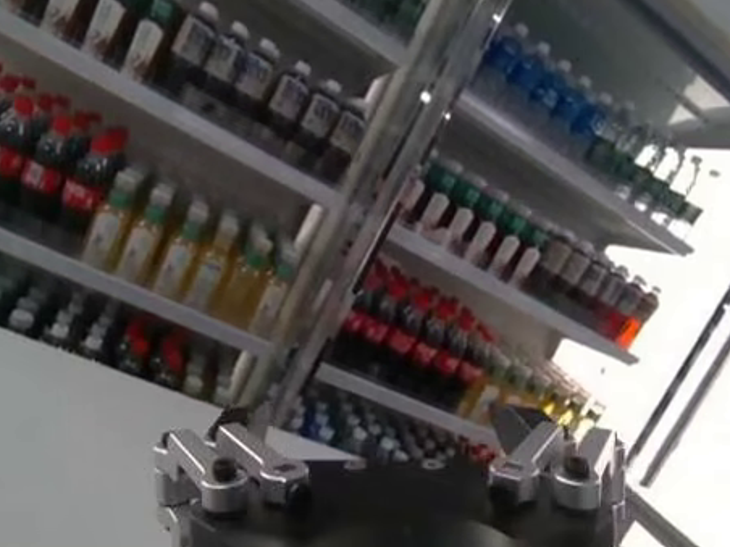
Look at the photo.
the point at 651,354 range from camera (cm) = 224.1
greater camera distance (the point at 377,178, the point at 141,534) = point at 377,178
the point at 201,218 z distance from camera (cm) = 110.1
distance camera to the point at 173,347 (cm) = 118.6
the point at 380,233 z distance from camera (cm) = 108.6
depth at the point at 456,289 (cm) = 167.2
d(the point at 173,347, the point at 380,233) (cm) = 53.4
